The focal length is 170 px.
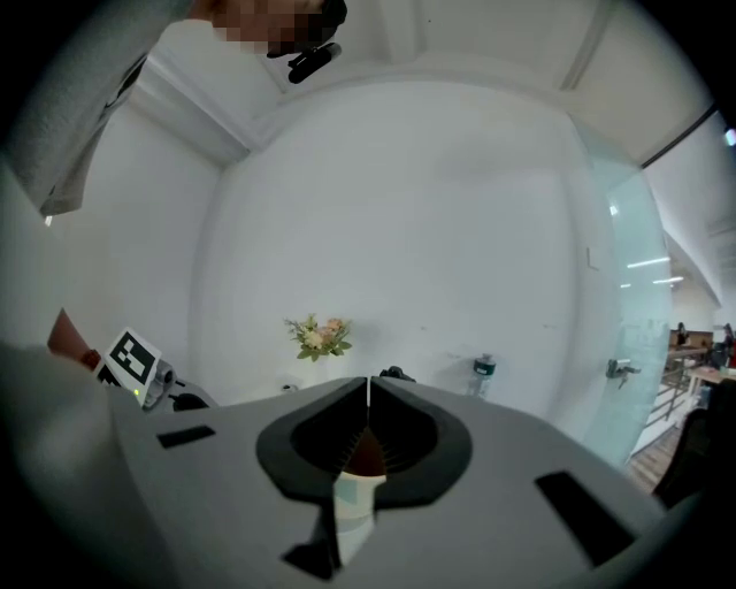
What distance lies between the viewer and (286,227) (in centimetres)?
75.2

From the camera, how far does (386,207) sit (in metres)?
0.639

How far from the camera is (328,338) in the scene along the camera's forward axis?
0.495 meters

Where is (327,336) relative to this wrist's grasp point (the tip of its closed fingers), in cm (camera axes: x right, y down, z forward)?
(-11.4, 7.8, 38.8)

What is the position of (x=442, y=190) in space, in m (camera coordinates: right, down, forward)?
(0.287, -0.396, 0.589)

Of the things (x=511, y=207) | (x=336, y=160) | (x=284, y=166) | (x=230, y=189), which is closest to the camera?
(x=511, y=207)

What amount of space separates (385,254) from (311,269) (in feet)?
1.035

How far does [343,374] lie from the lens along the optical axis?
633 mm

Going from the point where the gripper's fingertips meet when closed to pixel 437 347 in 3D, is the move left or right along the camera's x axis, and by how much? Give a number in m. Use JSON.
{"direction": "right", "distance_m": 0.246}

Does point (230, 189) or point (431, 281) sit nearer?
point (431, 281)

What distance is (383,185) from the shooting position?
2.130 ft

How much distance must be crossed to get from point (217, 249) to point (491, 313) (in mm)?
1490

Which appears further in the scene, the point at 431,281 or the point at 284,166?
the point at 284,166

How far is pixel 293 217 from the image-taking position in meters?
0.747

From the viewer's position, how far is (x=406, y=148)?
2.088 feet

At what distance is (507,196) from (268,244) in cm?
108.3

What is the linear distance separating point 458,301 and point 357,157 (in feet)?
2.531

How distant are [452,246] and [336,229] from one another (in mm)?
456

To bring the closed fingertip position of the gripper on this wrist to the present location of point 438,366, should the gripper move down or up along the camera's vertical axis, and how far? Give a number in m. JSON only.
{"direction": "down", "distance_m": 0.207}

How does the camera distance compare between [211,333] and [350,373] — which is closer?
[350,373]

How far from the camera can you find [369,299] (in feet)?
2.067

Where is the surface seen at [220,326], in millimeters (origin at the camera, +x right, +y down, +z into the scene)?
(-884, 204, 839)

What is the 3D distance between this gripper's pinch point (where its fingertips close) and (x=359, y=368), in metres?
0.565

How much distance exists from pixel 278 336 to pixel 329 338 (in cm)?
36.9

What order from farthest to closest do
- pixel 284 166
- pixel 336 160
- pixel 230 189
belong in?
pixel 230 189 > pixel 284 166 > pixel 336 160

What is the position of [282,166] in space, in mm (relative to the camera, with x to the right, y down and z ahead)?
(-496, -725, 809)

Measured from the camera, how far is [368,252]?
644mm
